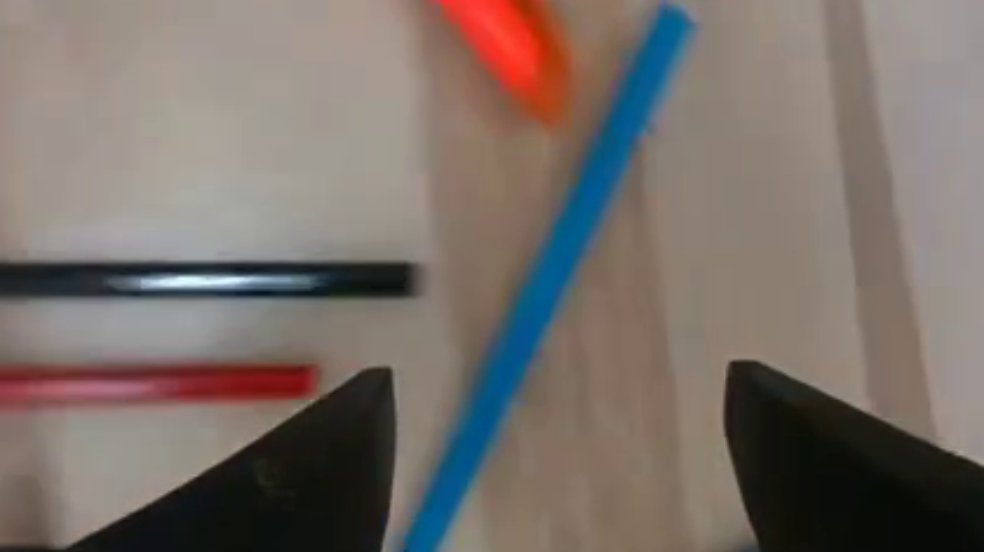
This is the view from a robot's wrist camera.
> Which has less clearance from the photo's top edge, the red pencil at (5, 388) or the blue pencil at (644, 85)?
The blue pencil
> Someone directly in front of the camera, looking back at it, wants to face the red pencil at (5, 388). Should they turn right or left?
Right
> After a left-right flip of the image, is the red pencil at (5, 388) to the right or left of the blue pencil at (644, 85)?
Right
